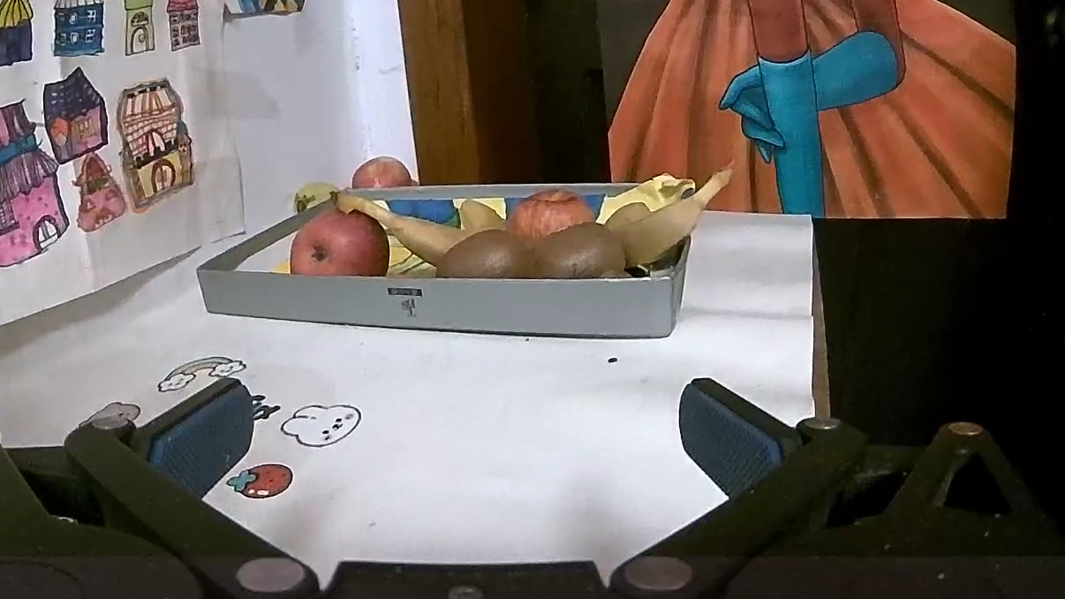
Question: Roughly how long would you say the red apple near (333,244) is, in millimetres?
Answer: roughly 69 mm

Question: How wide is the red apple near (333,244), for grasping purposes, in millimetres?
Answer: roughly 44 mm

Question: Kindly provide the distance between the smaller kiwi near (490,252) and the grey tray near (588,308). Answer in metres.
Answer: roughly 0.072 m

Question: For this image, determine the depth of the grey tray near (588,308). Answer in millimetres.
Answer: roughly 380 mm

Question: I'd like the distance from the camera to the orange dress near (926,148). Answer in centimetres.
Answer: roughly 72.7 cm

